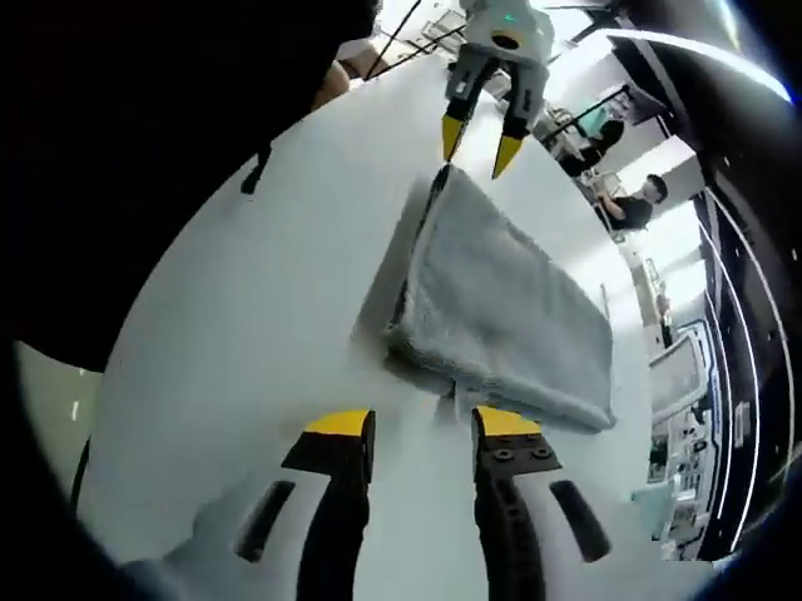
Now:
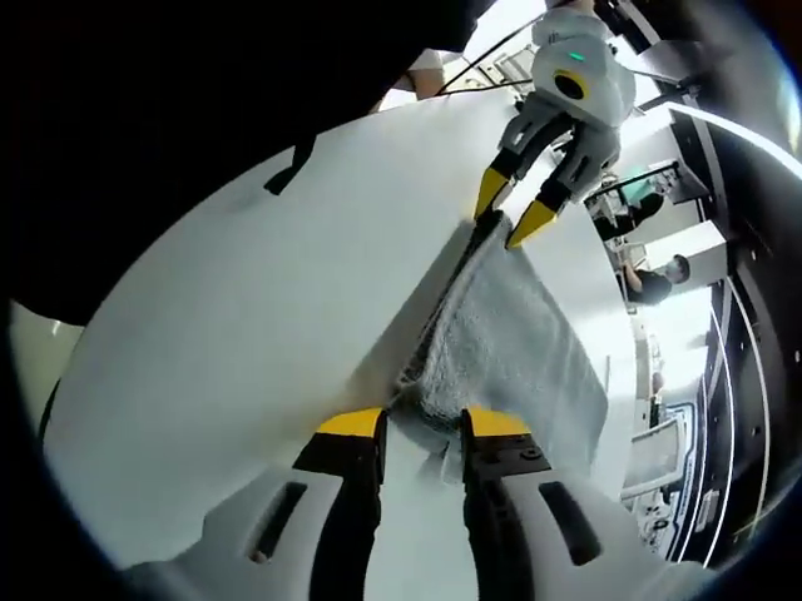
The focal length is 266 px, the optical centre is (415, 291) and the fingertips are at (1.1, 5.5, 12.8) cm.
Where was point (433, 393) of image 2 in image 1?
[418, 332]
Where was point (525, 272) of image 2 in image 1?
[490, 213]
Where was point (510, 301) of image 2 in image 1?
[481, 243]
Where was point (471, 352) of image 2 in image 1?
[452, 295]
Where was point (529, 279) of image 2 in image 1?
[495, 220]
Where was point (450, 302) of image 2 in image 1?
[419, 251]
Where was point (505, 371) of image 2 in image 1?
[492, 310]
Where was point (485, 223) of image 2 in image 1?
[440, 177]
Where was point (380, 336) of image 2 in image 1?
[364, 300]
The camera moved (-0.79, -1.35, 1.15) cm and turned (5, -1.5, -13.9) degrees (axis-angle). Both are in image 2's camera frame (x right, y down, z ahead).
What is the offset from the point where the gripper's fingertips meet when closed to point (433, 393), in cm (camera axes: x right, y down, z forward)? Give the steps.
Same point in image 1: (418, 332)
Lens distortion: too large to triangulate
Estimated depth ≈ 12.4 cm
Right of the camera ≈ 0.9 cm
Down from the camera ≈ 5.0 cm
Offset = (right, down, depth) - fingertips = (0.9, 5.0, 12.4) - (1.1, 5.5, 12.8) = (-0.2, -0.5, -0.4) cm
Between the fingers? yes
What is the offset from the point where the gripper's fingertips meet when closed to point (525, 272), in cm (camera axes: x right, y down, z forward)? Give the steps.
Same point in image 1: (490, 213)
Lens distortion: too large to triangulate
Estimated depth ≈ 22.4 cm
Right of the camera ≈ 9.9 cm
Down from the camera ≈ -1.7 cm
Offset = (right, down, depth) - fingertips = (9.9, -1.7, 22.4) - (1.1, 5.5, 12.8) = (8.8, -7.2, 9.6) cm
Between the fingers? no
